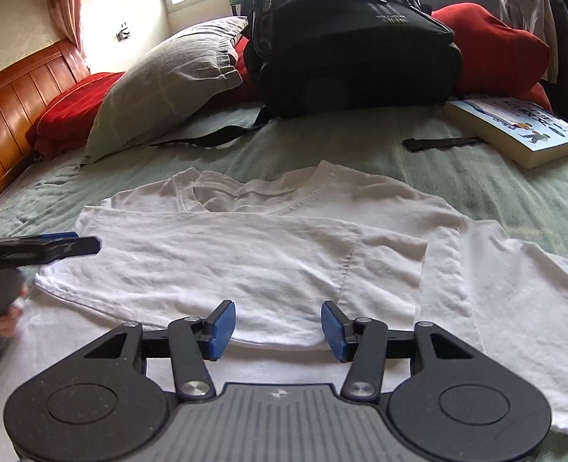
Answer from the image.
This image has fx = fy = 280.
Which is farther out, the spot at 298,281 or the green bed seen at 514,195?
(A) the spot at 298,281
(B) the green bed seen at 514,195
(B)
Distance from camera: which is greater, the spot at 432,38 or the spot at 145,142?
(A) the spot at 145,142
(B) the spot at 432,38
(A)
what is distance of the spot at 236,366 to the camera
(A) 14.7 cm
(B) 44.4 cm
(C) 25.6 cm
(A)
Depth reading at the spot at 120,126?
(A) 50.8 cm
(B) 77.8 cm
(A)
Depth order question: does the spot at 339,30 come after the spot at 402,297 going away from the camera?
(A) Yes
(B) No
(A)
Tell me the distance between the spot at 236,366 and the green bed seen at 514,195.
(A) 52.3 cm
(B) 30.7 cm
(B)
What distance separates the spot at 339,30 from the spot at 145,142?
(A) 22.3 cm
(B) 167.8 cm
(C) 85.7 cm
(D) 43.7 cm
(D)
